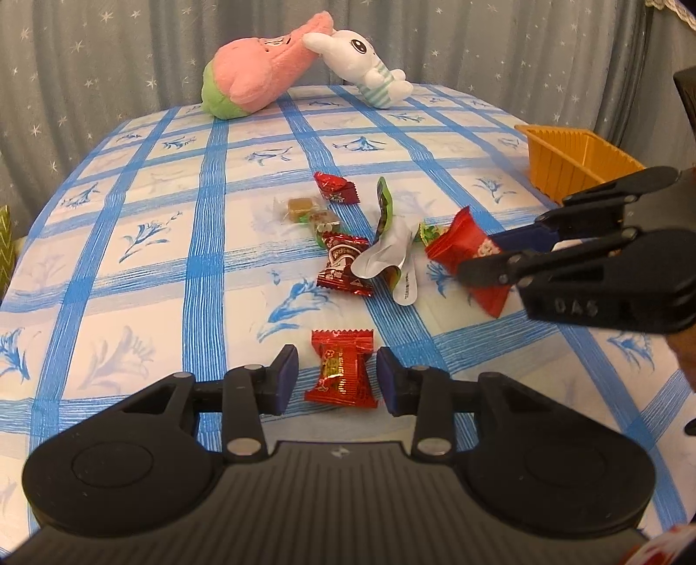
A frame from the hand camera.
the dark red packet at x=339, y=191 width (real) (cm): 2
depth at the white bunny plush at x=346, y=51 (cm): 40
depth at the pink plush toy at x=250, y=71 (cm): 38
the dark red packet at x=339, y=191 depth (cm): 27
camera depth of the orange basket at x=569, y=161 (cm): 24
